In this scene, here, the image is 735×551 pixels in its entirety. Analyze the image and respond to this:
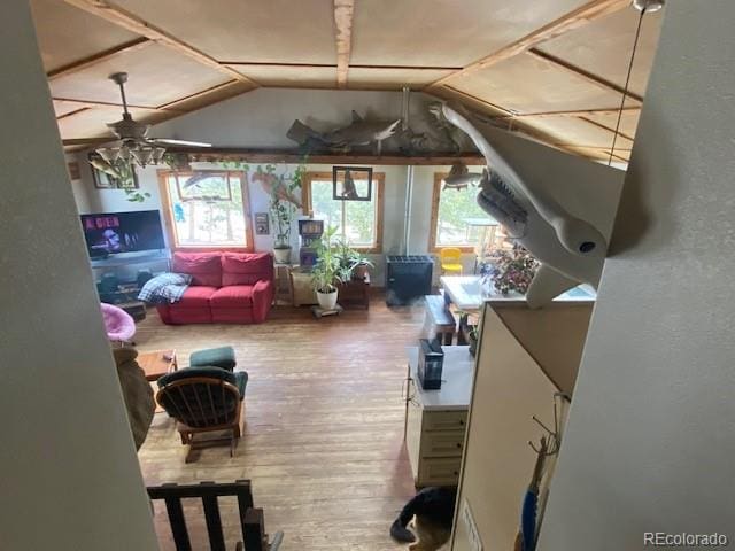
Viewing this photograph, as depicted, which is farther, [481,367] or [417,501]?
[417,501]

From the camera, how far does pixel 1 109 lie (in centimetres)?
49

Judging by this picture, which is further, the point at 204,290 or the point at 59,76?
the point at 204,290

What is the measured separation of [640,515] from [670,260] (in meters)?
0.36

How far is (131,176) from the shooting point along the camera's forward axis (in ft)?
16.4

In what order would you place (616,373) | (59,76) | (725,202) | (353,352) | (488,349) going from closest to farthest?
(725,202) < (616,373) < (488,349) < (59,76) < (353,352)

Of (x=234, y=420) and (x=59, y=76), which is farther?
(x=234, y=420)

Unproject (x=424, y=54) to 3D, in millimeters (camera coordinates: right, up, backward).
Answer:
(431, 1676, -2975)

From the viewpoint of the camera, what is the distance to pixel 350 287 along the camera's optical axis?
19.1 feet

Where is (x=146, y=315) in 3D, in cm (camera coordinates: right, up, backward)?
(-315, -56, -559)

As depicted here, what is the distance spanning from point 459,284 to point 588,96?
2.30 meters

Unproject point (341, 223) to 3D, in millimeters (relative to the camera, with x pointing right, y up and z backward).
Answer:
(-408, 826, -6203)

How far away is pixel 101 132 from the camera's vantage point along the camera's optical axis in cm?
493

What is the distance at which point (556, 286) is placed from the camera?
1161 millimetres

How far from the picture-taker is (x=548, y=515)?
2.72ft

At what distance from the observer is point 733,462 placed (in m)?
0.40

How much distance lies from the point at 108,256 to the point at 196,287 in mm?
1266

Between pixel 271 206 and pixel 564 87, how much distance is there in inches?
165

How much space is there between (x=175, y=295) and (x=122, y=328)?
0.85m

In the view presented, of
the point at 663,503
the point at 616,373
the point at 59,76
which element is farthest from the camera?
the point at 59,76

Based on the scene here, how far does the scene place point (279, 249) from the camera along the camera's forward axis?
5.97 m

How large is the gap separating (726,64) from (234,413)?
11.3ft

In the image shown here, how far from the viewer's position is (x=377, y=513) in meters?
2.84
